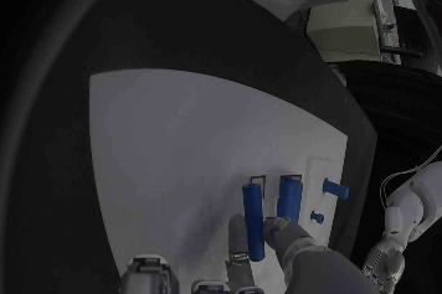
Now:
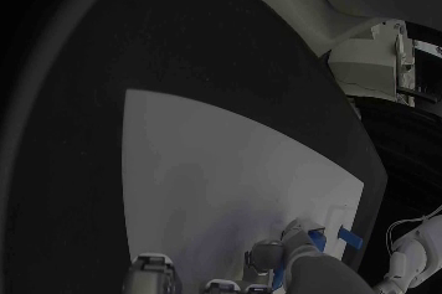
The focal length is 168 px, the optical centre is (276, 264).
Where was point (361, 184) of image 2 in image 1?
[345, 136]
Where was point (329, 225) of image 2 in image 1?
[310, 174]
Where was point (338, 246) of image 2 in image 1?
[325, 200]
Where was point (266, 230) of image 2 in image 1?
[237, 180]
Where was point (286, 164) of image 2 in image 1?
[250, 113]
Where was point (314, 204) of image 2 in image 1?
[290, 153]
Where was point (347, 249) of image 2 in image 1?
[338, 207]
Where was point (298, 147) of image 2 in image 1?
[262, 96]
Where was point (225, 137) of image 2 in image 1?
[182, 94]
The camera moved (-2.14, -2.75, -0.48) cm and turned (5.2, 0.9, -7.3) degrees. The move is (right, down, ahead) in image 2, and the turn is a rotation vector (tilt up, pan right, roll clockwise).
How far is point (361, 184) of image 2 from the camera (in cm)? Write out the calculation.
In image 1: (345, 136)
Lens distortion: too large to triangulate
Depth ≈ 32.9 cm
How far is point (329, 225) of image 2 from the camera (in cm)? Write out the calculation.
In image 1: (310, 174)
Lens distortion: too large to triangulate
Depth ≈ 24.7 cm
